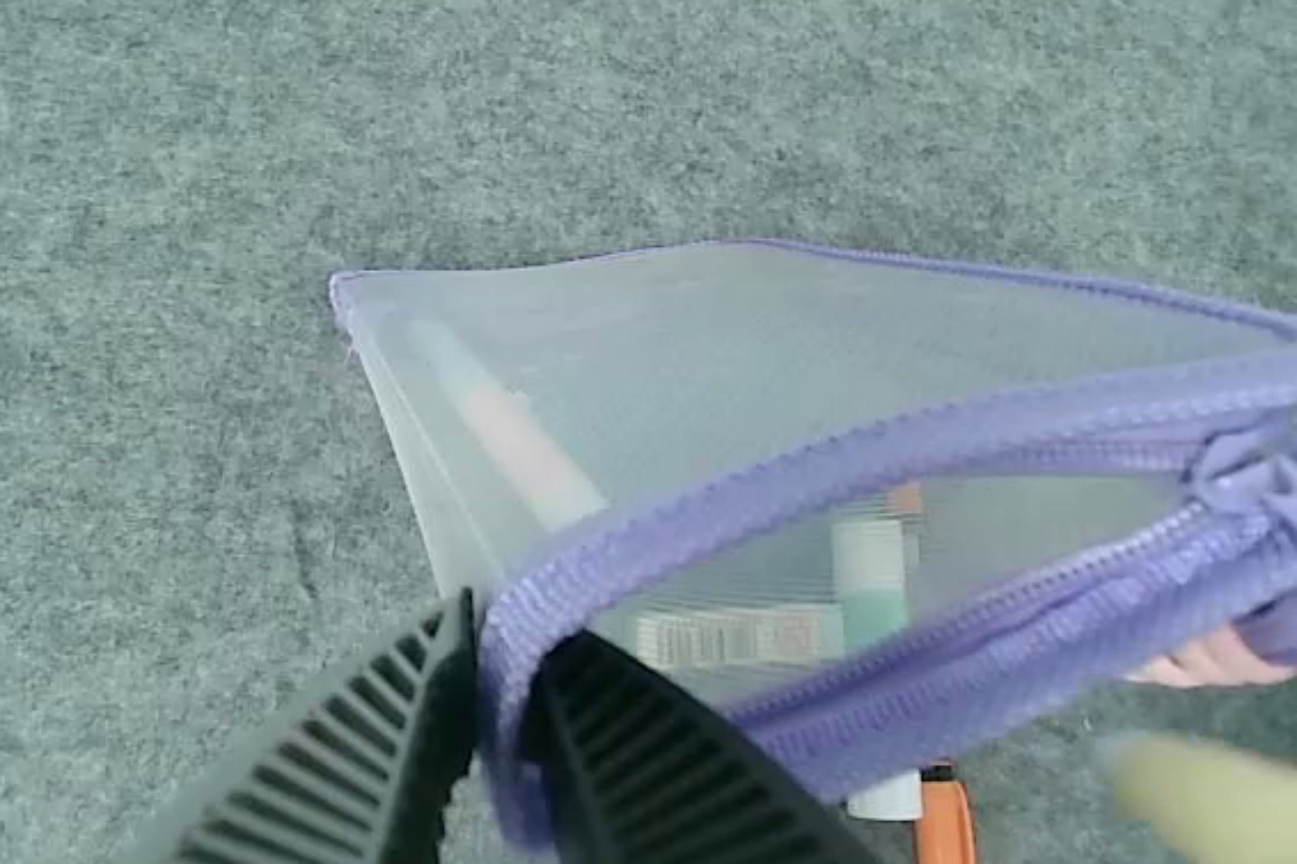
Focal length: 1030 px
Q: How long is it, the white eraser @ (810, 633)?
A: It's about 0.057 m long.
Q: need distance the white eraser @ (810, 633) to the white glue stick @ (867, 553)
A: About 0.029 m apart.
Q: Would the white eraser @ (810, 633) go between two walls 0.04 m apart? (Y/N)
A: Y
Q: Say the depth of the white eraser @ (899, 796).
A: Roughly 0.279 m.
